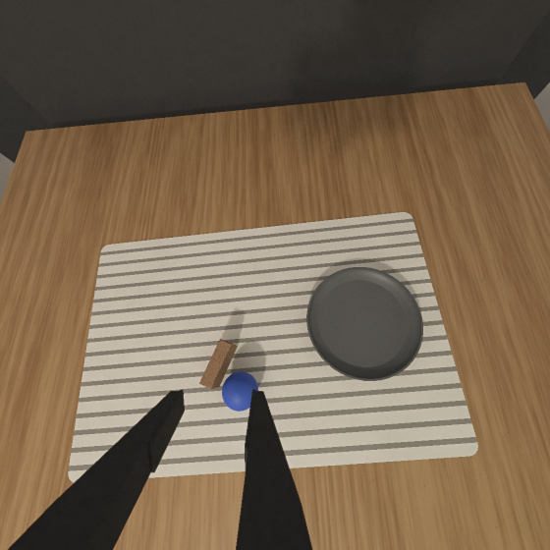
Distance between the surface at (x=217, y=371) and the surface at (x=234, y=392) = 0.029 m
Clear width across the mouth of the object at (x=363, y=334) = 0.129 m
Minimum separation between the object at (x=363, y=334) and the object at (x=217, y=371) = 0.087 m
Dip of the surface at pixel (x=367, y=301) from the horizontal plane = 0°
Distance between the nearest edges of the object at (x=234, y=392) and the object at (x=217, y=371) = 0.008 m
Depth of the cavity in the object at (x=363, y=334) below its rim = 0.010 m
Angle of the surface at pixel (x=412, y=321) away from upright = 59°
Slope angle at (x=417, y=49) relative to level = 90°
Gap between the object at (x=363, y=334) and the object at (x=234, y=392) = 0.075 m
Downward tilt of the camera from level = 71°
